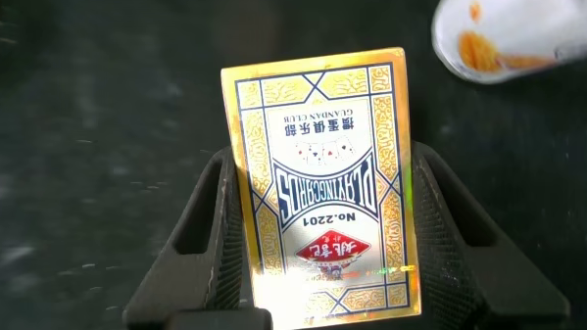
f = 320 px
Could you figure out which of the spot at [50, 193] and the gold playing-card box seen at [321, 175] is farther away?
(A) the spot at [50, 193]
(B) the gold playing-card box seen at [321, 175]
(A) the spot at [50, 193]
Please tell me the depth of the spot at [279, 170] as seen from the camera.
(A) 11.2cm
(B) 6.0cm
(A) 11.2cm
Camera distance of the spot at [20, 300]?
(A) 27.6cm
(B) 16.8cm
(B) 16.8cm
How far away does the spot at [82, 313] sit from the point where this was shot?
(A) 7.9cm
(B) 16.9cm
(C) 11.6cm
(B) 16.9cm
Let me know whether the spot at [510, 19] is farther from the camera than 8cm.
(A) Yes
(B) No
(A) Yes
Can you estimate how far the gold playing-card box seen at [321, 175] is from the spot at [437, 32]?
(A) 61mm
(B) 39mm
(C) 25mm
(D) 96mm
(D) 96mm
